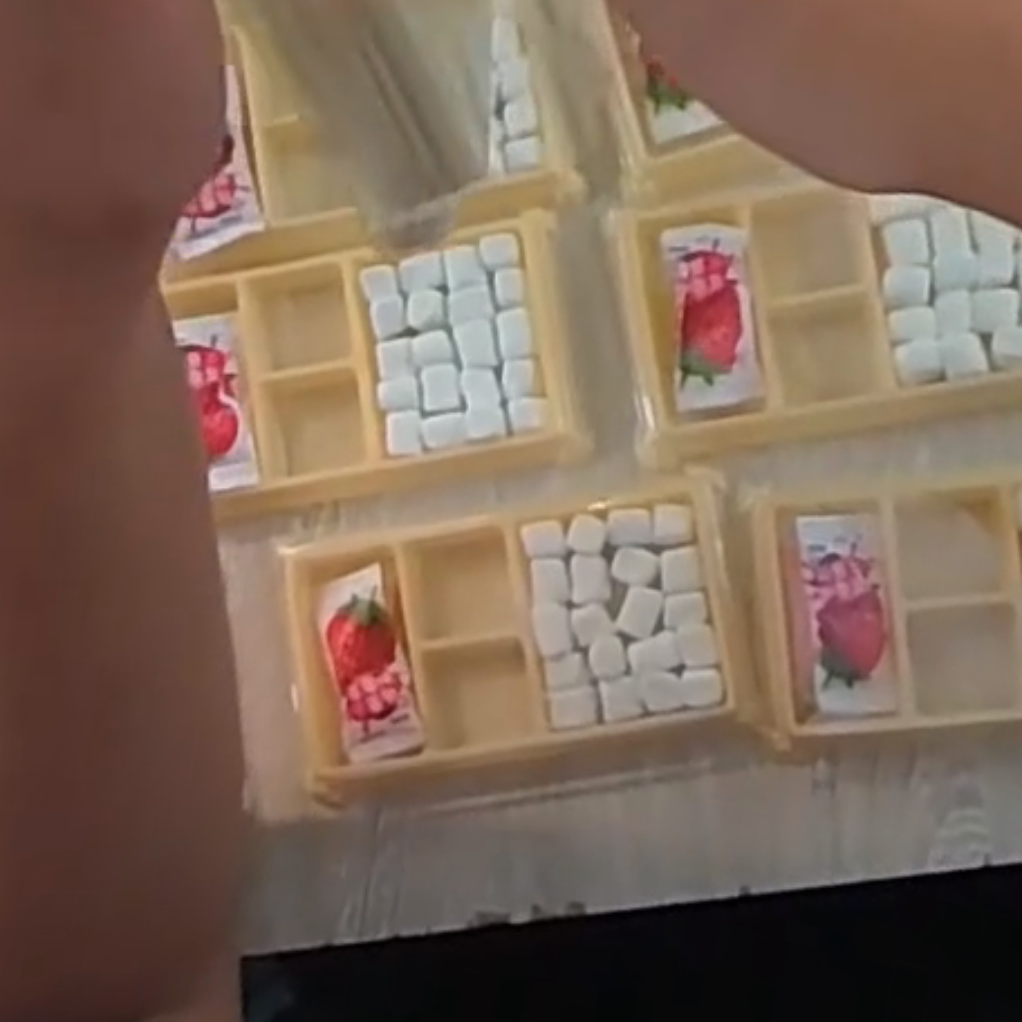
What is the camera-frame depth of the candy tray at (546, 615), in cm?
41.8
